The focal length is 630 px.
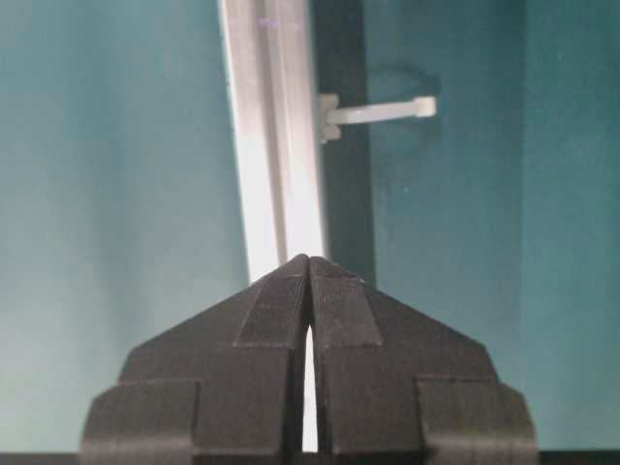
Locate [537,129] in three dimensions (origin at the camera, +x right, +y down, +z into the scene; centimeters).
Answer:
(10.1, -4.9, 27.6)

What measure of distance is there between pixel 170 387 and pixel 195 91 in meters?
0.217

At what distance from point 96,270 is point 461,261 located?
0.175 metres

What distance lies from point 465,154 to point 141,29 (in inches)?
5.96

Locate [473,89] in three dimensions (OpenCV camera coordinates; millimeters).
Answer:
(72, -66, 272)

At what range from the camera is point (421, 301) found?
0.304 meters

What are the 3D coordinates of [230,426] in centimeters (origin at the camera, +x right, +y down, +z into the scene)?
(-0.9, 2.3, 7.8)

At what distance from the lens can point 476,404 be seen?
7.8cm

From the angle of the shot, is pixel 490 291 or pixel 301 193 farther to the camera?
pixel 490 291

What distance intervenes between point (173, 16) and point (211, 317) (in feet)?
0.655

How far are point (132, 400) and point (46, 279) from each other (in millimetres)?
250

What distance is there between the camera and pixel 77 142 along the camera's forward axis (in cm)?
28.6

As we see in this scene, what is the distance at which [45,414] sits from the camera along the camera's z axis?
331mm

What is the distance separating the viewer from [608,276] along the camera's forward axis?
0.295 metres

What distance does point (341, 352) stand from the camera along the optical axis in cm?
9.2

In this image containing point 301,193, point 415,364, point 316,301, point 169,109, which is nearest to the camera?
point 415,364

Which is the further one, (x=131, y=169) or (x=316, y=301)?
(x=131, y=169)

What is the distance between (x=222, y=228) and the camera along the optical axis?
29.6 cm

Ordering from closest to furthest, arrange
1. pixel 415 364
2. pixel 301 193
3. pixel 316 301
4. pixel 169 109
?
1. pixel 415 364
2. pixel 316 301
3. pixel 301 193
4. pixel 169 109

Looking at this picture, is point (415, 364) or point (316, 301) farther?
point (316, 301)

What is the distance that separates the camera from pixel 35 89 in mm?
279

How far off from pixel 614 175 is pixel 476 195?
0.200ft

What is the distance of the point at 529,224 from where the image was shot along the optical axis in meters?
0.290
